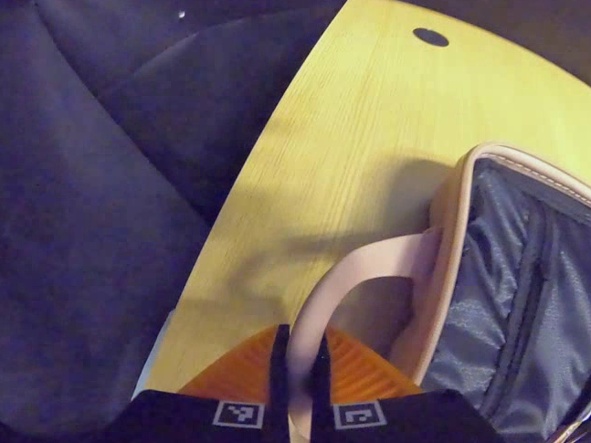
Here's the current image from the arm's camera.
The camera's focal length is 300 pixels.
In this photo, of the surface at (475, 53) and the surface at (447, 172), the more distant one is the surface at (475, 53).
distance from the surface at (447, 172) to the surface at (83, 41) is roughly 49.9 cm
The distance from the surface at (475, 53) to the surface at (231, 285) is 48.2 cm.
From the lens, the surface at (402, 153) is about 24.8 cm away.
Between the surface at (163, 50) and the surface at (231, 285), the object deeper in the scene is the surface at (163, 50).
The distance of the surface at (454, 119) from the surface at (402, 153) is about 9.5 cm.
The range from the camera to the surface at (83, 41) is 25.1 cm.
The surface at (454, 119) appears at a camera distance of 26.6 cm.
